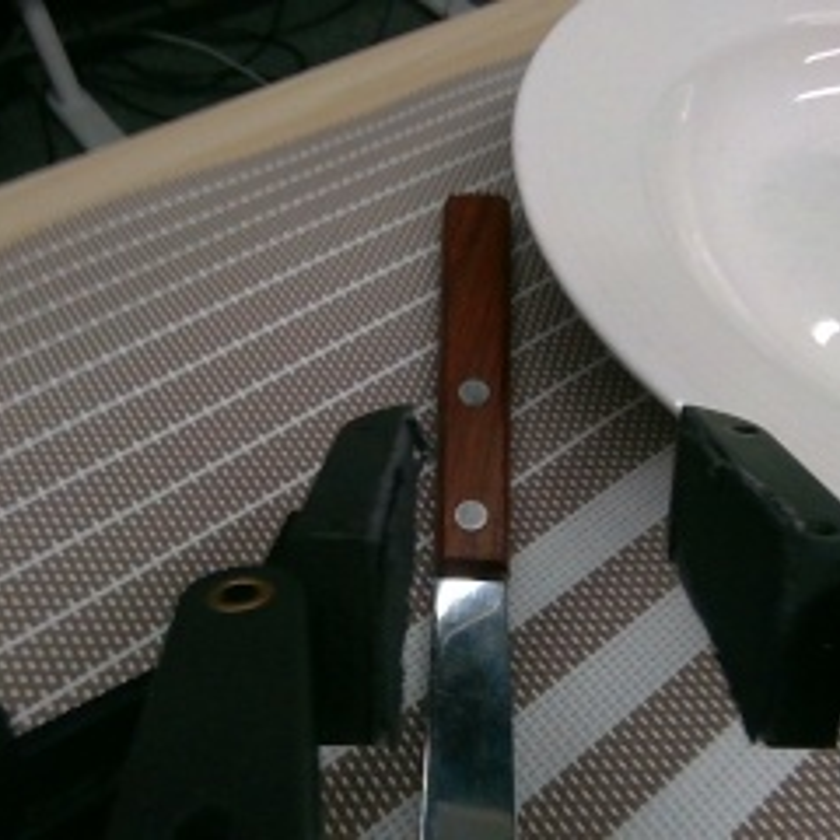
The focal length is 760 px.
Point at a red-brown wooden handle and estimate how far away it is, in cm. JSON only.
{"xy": [477, 215], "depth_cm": 17.8}
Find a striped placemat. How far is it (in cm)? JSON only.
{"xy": [61, 421], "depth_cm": 15.5}
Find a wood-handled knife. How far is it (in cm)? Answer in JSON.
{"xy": [467, 761], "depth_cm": 11.8}
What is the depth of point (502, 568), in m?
0.133
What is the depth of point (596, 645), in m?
0.132
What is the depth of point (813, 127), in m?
0.203
